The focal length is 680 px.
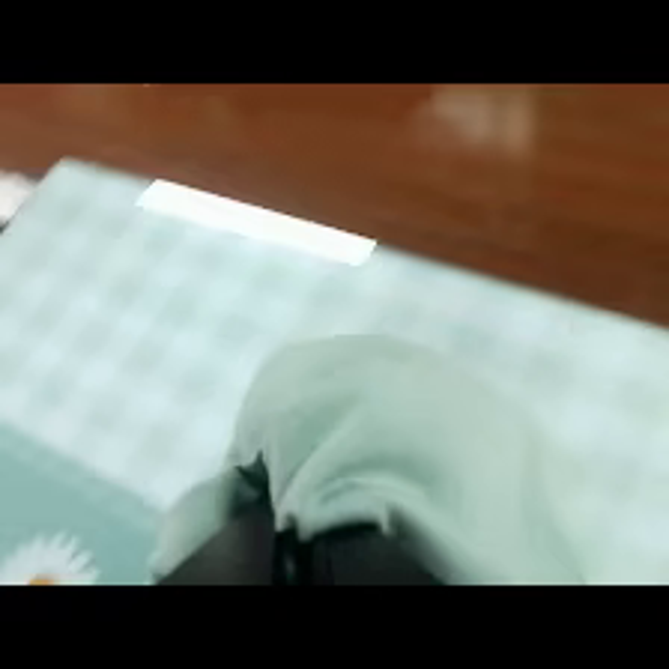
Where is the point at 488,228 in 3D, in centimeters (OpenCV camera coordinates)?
(20.4, -14.8, 70.7)

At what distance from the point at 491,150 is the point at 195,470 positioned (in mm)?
470

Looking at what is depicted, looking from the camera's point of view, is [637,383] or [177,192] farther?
[177,192]

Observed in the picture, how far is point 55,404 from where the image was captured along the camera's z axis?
2.442ft

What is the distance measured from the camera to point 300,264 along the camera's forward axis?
2.446 ft

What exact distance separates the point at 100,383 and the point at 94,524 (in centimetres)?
15.5

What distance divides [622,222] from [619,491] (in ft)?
0.90

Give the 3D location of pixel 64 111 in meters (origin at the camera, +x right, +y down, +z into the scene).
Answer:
(-0.324, -0.372, 0.982)

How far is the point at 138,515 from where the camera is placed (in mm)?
658

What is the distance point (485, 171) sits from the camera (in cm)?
74.4

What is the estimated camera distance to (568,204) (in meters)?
0.69

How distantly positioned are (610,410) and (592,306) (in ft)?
0.35

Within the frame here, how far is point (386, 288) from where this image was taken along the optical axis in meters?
0.70

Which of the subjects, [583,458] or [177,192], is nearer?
[583,458]

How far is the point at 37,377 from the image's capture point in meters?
0.77

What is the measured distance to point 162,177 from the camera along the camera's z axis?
0.86m

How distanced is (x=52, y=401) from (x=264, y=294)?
25.9 centimetres

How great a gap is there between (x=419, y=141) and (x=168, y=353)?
37.4cm

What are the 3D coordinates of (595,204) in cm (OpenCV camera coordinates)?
(30.6, -16.8, 68.8)

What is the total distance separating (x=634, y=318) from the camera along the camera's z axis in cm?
61.9
